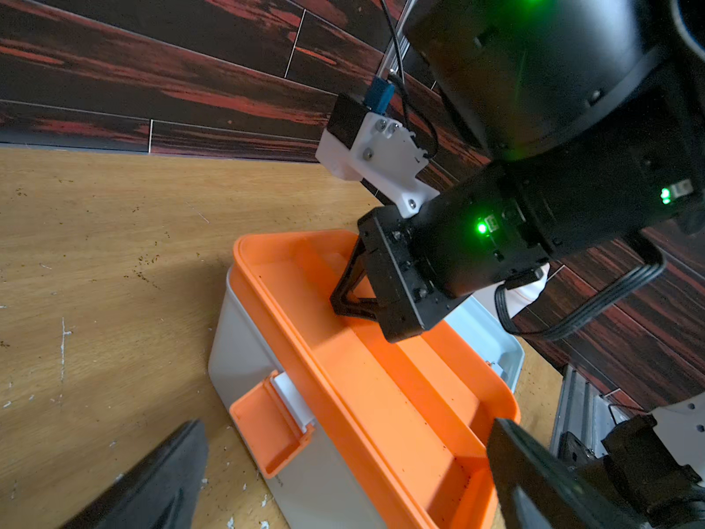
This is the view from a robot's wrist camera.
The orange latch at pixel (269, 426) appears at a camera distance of 175 mm.
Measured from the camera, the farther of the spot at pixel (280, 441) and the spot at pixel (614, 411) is the spot at pixel (614, 411).
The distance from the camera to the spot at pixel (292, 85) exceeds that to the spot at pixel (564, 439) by 149 mm.
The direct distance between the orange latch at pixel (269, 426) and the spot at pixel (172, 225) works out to 326 mm.
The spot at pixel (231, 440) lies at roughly 255 mm from the camera.
